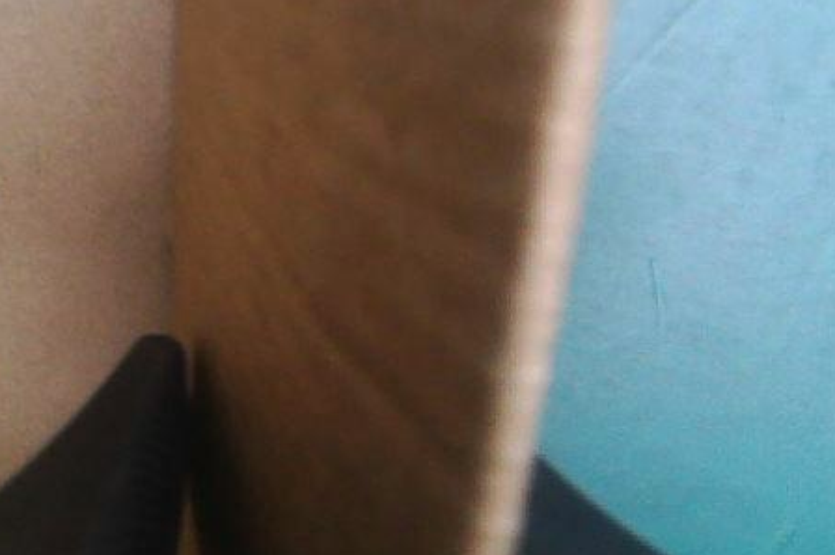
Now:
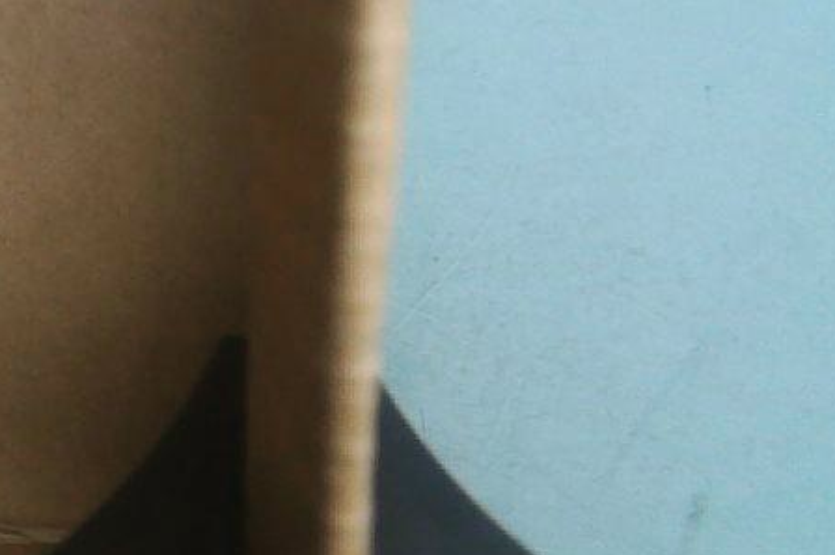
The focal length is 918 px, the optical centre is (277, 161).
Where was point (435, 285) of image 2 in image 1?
[692, 9]
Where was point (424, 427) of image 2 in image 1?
[652, 293]
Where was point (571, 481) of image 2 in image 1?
out of view
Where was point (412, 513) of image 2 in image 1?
on the gripper
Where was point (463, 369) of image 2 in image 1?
[743, 179]
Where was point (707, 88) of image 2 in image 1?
out of view
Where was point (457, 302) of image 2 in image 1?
[741, 41]
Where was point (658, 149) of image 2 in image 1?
out of view
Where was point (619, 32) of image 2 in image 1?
out of view
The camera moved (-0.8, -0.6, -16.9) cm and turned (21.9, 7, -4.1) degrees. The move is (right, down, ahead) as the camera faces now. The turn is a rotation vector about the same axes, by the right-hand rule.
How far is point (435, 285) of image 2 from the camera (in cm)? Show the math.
Match in image 1: (692, 9)
Lens distortion: small
Without the rotation = (692, 9) rotated by (-21.9, -7, 4.1) degrees = (565, 389)
Disparity in x = 565 - 435 = 130 px
Pixels from centre = 565 - 277 = 288 px
Depth = (focal length * move right - pixels from centre * move ahead) / disparity = (918 * (-0.8) - 288 * (-16.9)) / 130 = (-734.4 - (-4867.2)) / 130 = 4132.8 / 130 = 31.8 cm
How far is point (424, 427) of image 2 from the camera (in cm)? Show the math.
Match in image 1: (652, 293)
Lens distortion: small
Without the rotation = (652, 293) rotated by (-21.9, -7, 4.1) degrees = (545, 704)
Disparity in y = 704 - 427 = 277 px
Pixels from centre = 704 - 161 = 543 px
Depth = (focal length * move down - pixels from centre * move ahead) / disparity = (918 * (-0.6) - 543 * (-16.9)) / 277 = (-550.8 - (-9176.7)) / 277 = 8625.9 / 277 = 31.1 cm
